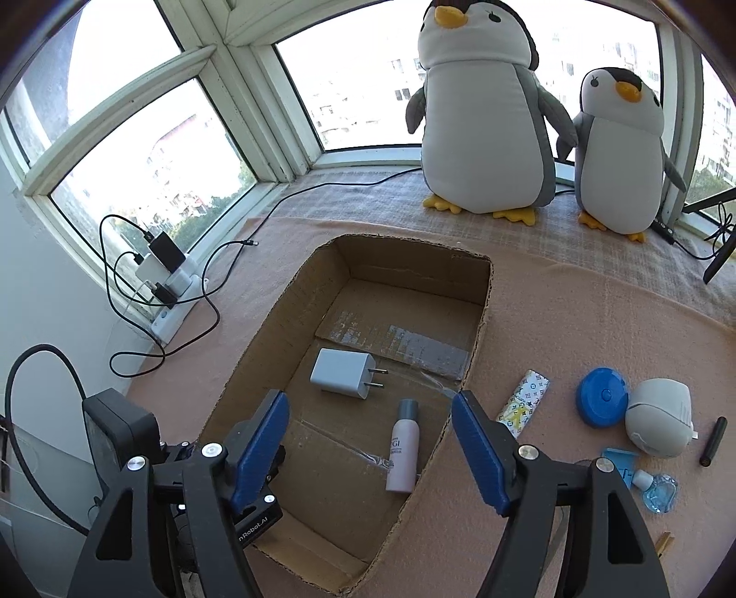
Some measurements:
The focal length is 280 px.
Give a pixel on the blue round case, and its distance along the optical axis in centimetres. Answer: [603, 397], 16cm
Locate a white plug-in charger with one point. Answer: [343, 380]
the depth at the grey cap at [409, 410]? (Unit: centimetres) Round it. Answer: That's 20cm.
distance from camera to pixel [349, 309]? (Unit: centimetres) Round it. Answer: It's 29cm away.
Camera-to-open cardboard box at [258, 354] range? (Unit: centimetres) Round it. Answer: Somewhere near 23cm.
